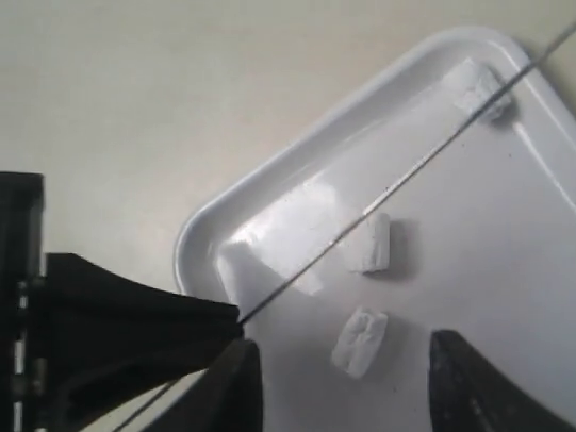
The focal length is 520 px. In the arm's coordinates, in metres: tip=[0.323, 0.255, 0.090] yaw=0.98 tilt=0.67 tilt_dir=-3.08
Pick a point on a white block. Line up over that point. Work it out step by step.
White block: pixel (360, 337)
Going straight down, the gripper lands at: (453, 353)
Error right in the picture ≈ -0.042 m
Error up in the picture ≈ 0.005 m
Picture right, in the arm's axes = (cos(yaw), sin(yaw)) = (cos(0.98), sin(0.98)) = (0.557, 0.830)
Picture up, in the arm's axes = (-sin(yaw), cos(yaw)) = (-0.830, 0.557)
Move = error right * picture right + error up * picture up = -0.042 * (0.557, 0.830) + 0.005 * (-0.830, 0.557) = (-0.028, -0.032) m
Target = tip + move = (0.323, 0.255) + (-0.028, -0.032) = (0.295, 0.223) m
Length of the move = sqrt((-0.028)^2 + (-0.032)^2) = 0.043 m
Lined up to begin with (within 0.02 m)? 0.043 >= 0.02, so no
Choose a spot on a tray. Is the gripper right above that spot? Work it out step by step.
Tray: pixel (524, 250)
Going straight down, the gripper lands at: (453, 353)
Error right in the picture ≈ 0.030 m
Error up in the picture ≈ 0.043 m
Picture right, in the arm's axes = (cos(yaw), sin(yaw)) = (cos(0.98), sin(0.98)) = (0.557, 0.830)
Picture up, in the arm's axes = (-sin(yaw), cos(yaw)) = (-0.830, 0.557)
Move = error right * picture right + error up * picture up = 0.030 * (0.557, 0.830) + 0.043 * (-0.830, 0.557) = (-0.019, 0.049) m
Target = tip + move = (0.323, 0.255) + (-0.019, 0.049) = (0.304, 0.304) m
Length of the move = sqrt((-0.019)^2 + 0.049^2) = 0.053 m
Lined up (within 0.02 m)? 0.053 >= 0.02, so no
